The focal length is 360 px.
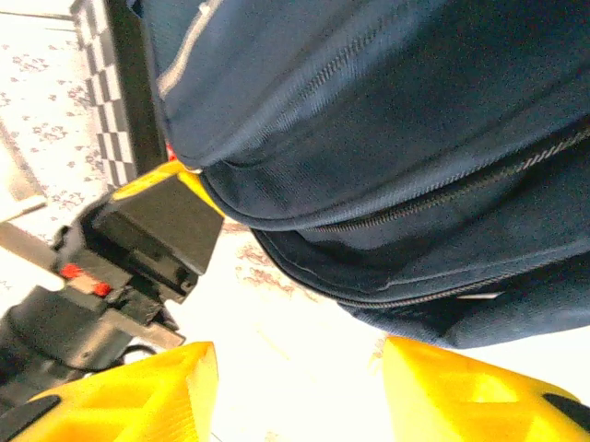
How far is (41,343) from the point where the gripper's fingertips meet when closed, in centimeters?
14.1

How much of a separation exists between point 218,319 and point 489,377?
431mm

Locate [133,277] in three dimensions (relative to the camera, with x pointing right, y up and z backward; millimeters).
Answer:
(-77, -27, -169)

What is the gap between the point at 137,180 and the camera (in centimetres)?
20.5

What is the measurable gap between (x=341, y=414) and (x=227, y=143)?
0.26 meters

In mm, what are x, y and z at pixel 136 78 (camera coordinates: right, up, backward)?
(-193, 173, -433)

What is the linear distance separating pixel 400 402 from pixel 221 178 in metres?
0.13

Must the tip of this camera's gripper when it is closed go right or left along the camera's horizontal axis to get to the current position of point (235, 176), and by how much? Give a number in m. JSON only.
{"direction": "left", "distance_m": 0.030}

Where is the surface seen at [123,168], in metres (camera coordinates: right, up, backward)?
(-0.238, 0.073, -0.495)

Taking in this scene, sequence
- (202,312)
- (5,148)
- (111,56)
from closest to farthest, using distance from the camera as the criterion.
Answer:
(5,148) → (111,56) → (202,312)

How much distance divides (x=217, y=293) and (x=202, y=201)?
28.0cm

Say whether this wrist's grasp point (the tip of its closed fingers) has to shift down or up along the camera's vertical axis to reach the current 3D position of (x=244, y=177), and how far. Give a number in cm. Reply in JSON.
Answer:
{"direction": "up", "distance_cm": 5.6}

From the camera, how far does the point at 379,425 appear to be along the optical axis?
27.1 cm

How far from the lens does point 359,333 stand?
26.4cm

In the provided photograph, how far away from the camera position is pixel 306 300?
30.6 centimetres

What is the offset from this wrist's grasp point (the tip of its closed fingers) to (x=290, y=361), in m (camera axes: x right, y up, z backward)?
(-0.006, -0.101, -0.257)

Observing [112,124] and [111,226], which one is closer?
[111,226]

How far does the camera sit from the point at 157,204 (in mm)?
181

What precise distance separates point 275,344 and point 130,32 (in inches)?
15.50

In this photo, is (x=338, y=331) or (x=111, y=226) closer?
(x=111, y=226)

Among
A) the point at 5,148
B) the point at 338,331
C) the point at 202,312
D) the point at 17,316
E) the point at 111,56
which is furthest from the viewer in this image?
the point at 202,312

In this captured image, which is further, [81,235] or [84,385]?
[81,235]

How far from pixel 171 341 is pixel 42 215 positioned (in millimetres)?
543

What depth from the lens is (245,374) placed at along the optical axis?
44.0 centimetres

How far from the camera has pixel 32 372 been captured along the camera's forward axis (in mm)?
163

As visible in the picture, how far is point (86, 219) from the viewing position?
18.3cm

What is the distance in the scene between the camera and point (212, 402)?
0.09m
